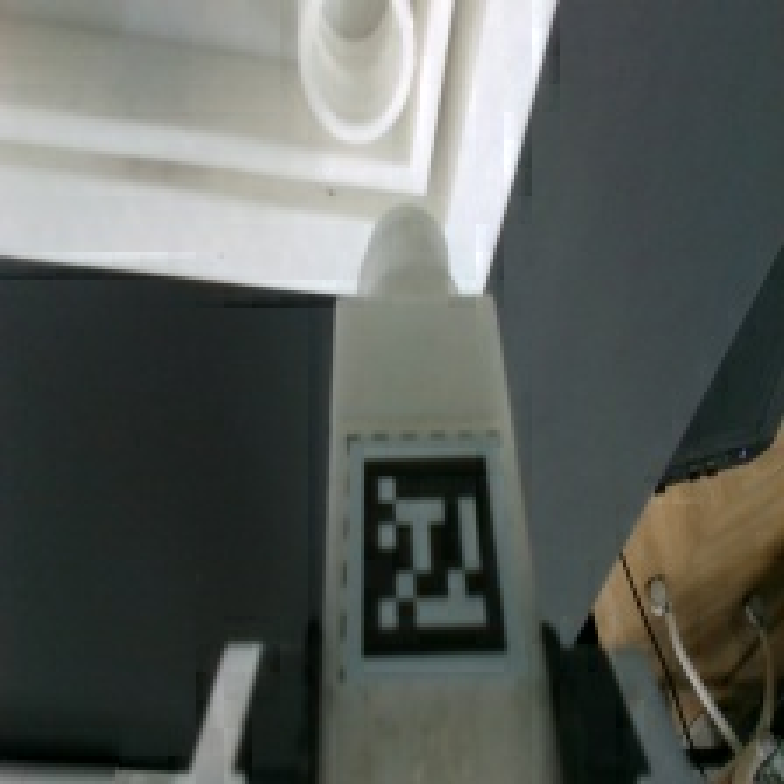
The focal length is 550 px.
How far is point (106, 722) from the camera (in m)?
0.373
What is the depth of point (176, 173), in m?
0.171
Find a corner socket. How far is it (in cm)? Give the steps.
Location: (351, 54)
Edges: (299, 71), (411, 71)
Size in the image = 411 − 299 = 112 px
Real size ≈ 3.2 cm
Depth = focal length × real size ÷ size in the image = 550 × 3.2 ÷ 112 = 15.7 cm
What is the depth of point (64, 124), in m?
0.161
